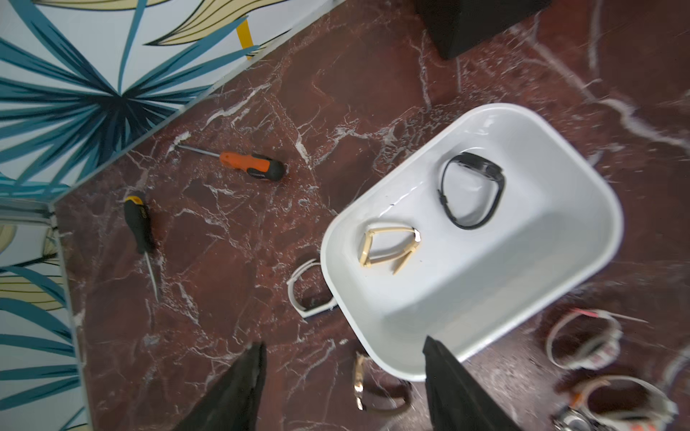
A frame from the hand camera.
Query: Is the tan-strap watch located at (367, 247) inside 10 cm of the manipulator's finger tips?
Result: Nope
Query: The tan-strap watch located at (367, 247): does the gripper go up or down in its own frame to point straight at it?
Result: down
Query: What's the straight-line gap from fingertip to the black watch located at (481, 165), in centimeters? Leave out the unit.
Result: 22.3
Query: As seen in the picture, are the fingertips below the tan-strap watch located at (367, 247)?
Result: Yep
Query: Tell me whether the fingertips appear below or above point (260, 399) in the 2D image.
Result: Above
